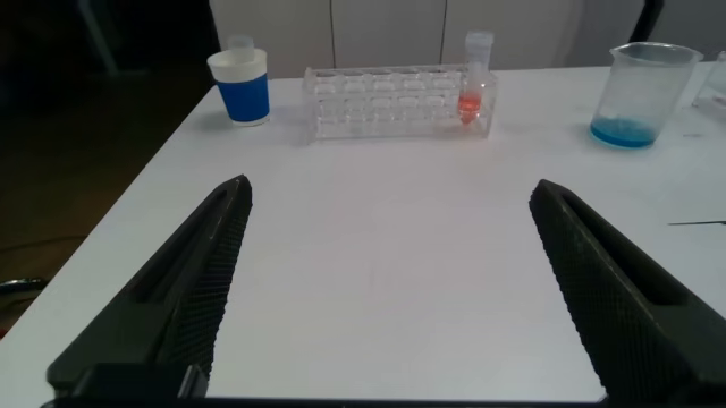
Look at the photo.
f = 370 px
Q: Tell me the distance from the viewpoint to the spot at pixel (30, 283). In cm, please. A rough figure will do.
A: around 108 centimetres
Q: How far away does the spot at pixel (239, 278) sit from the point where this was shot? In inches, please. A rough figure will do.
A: around 12 inches
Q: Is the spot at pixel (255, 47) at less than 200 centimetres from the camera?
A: yes
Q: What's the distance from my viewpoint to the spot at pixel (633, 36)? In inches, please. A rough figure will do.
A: around 46 inches
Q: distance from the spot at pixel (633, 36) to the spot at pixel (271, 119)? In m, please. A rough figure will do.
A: around 1.28 metres
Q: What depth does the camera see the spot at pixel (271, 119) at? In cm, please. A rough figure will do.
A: around 54 centimetres
